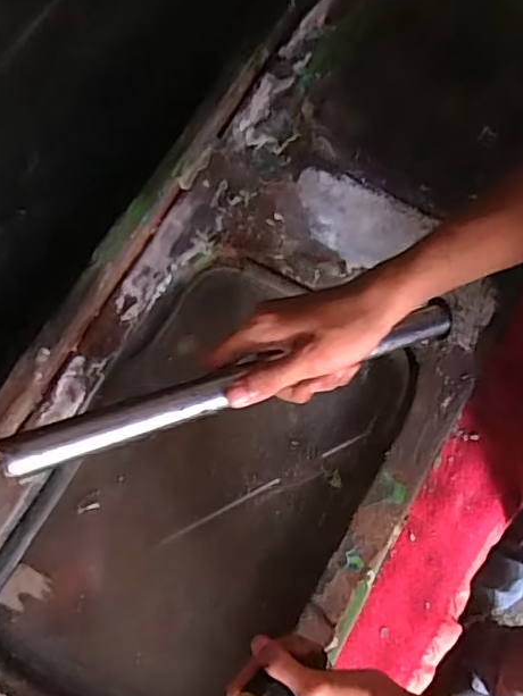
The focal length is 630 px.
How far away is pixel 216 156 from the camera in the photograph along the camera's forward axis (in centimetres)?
70.1

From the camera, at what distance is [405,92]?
2.445 ft

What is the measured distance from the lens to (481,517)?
622mm

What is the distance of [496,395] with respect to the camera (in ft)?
2.267

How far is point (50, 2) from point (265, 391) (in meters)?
0.414

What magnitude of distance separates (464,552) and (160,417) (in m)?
0.384

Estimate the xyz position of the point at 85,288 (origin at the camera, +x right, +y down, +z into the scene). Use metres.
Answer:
(-0.163, -0.047, 0.639)

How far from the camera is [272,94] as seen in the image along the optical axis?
28.79 inches

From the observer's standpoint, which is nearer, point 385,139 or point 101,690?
point 101,690

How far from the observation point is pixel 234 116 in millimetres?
715

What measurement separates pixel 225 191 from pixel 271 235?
0.220 ft

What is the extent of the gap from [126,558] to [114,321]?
0.225 metres

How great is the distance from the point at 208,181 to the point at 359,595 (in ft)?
1.440

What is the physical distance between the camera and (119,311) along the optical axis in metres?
0.642

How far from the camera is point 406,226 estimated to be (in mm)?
675

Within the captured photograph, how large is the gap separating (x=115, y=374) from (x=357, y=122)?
0.376 meters

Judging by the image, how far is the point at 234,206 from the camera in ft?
2.237

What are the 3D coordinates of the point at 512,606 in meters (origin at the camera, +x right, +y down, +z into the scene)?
(0.501, 0.519, 1.146)

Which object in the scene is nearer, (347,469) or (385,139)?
(347,469)

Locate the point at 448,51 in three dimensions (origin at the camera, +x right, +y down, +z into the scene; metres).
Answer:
(0.218, -0.324, 0.766)
